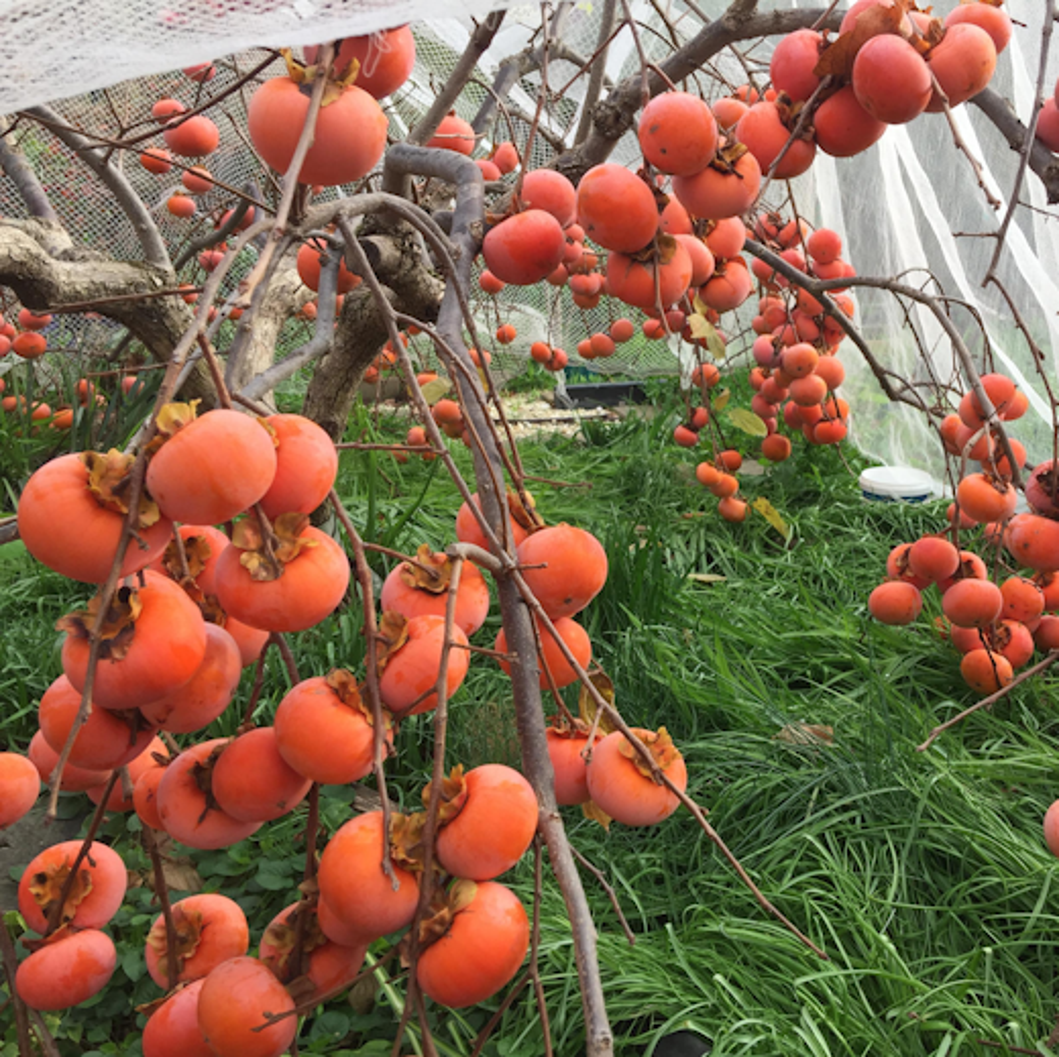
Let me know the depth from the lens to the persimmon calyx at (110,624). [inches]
30.1 inches
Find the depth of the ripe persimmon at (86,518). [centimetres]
75.0 centimetres
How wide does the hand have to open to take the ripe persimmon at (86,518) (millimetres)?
76 millimetres
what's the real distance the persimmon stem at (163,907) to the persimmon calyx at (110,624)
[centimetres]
19.5 centimetres
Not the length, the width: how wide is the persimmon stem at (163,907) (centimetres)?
0.6 centimetres
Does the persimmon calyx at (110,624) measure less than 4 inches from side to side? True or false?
True
